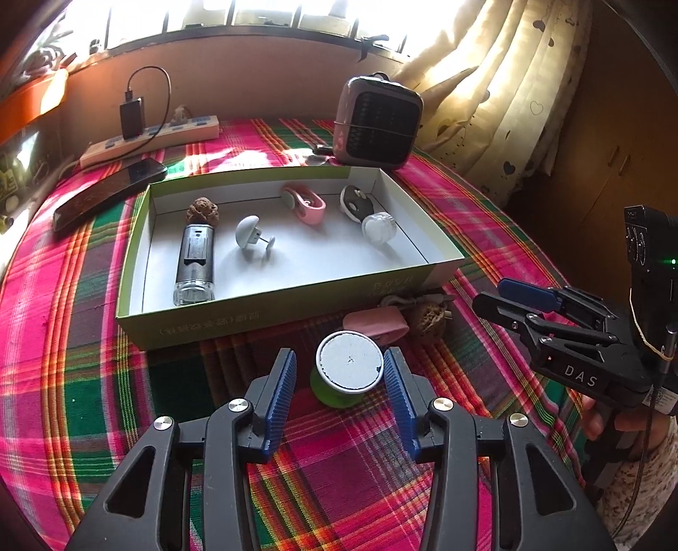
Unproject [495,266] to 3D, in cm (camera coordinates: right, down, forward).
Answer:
(18.5, -2.5, 26.7)

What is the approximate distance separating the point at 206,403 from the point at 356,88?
1.164 feet

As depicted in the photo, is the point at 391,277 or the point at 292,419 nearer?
the point at 292,419

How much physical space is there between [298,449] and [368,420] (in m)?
0.042

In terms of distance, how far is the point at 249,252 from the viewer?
0.192m

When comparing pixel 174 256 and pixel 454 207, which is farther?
pixel 454 207

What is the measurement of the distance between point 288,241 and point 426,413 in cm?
17.2

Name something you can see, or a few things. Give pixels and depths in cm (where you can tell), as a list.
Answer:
- walnut (430, 318): 16.3 cm
- plaid tablecloth (76, 382)
- pink case (377, 324): 15.0 cm
- open box (271, 312): 14.2 cm
- small spool (348, 368): 12.0 cm

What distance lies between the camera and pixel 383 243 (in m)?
0.236

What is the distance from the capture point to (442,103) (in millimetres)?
550

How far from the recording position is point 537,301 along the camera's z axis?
0.546 feet

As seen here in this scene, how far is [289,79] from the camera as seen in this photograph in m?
0.423

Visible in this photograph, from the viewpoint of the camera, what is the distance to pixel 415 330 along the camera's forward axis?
16.2 cm

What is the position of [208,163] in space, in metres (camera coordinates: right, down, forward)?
(-0.164, -0.157, 0.273)

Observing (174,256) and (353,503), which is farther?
(174,256)

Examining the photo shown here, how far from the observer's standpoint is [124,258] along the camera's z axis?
0.162 metres

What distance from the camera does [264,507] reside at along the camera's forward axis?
91 mm

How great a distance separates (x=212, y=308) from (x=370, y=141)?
301 mm
